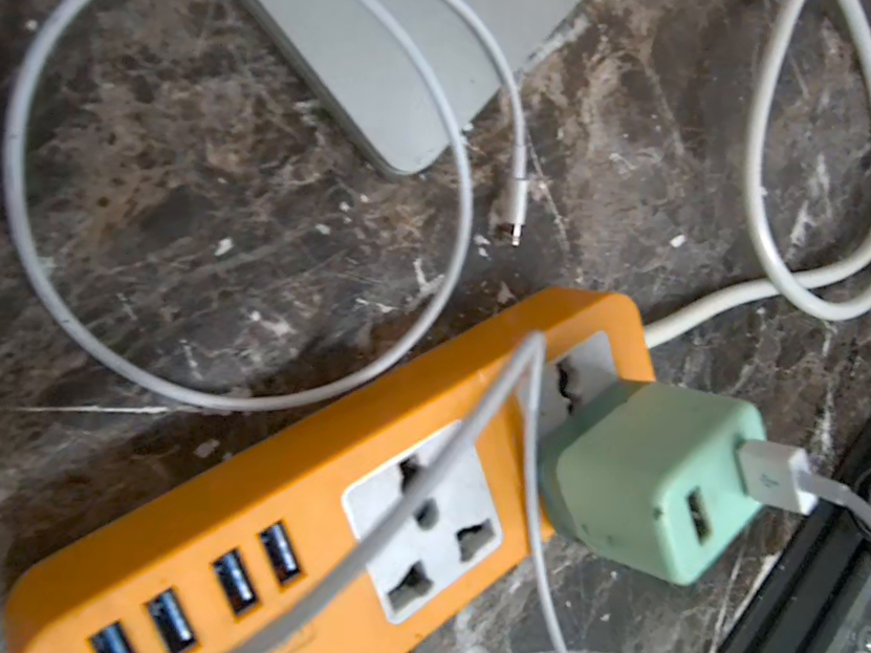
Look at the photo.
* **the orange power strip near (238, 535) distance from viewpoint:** 14 centimetres
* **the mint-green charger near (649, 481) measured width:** 5 centimetres
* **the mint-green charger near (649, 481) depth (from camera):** 15 centimetres
